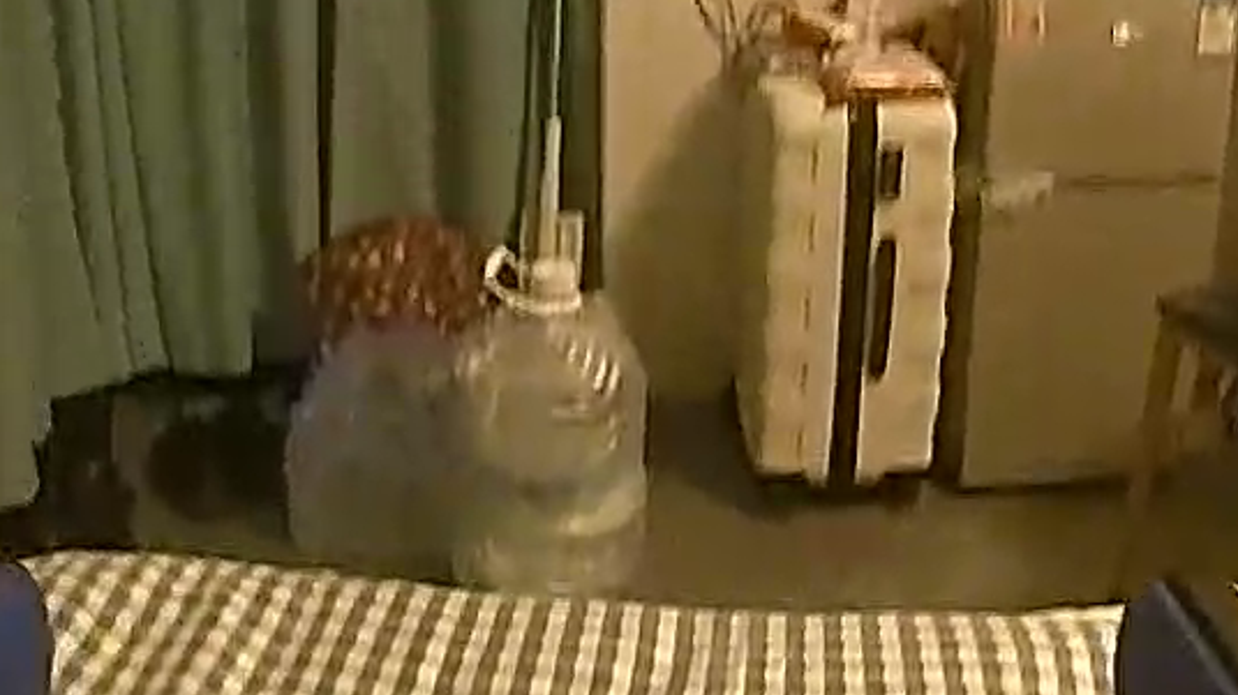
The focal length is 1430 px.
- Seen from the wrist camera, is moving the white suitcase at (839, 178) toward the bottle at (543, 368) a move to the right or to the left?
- Left
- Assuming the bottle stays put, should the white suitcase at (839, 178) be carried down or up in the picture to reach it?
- Down
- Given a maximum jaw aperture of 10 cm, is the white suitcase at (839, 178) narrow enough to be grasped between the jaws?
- No
